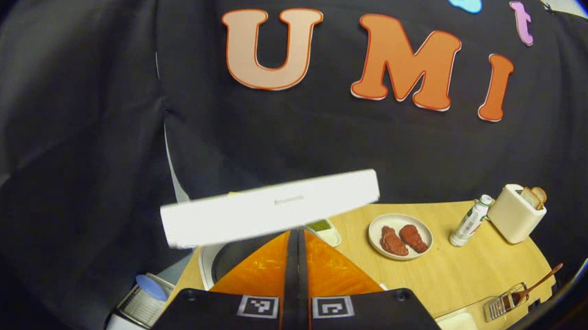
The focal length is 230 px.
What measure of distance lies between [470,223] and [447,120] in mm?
355

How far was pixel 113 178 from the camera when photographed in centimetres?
54.2

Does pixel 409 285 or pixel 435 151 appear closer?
pixel 409 285

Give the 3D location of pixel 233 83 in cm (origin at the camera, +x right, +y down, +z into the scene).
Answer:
(-17.8, -26.6, 58.7)

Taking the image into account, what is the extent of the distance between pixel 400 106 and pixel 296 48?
34.4 cm

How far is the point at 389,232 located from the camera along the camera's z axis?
51.6 centimetres

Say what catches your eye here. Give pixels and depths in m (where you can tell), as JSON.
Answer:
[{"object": "white toaster", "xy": [516, 213]}, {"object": "wooden bench", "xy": [449, 279], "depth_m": 0.341}, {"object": "wooden spoon", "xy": [535, 286]}, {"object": "small white bottle", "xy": [471, 222], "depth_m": 0.437}, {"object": "open rice cooker", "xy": [220, 257]}, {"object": "wire chopstick holder", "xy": [503, 304]}]

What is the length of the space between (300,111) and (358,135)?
186 millimetres

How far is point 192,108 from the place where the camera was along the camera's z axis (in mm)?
693

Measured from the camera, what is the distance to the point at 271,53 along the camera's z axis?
0.525 meters

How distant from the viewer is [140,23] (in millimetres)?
450

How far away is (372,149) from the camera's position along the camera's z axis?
63.0cm

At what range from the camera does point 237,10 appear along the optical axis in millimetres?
464

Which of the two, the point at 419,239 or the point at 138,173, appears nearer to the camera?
the point at 419,239

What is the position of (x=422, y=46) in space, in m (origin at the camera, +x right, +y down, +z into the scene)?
(0.357, -0.363, 0.452)

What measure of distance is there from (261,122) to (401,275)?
0.583m

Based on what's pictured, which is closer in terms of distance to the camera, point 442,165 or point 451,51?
point 451,51

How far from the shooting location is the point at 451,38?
0.417m
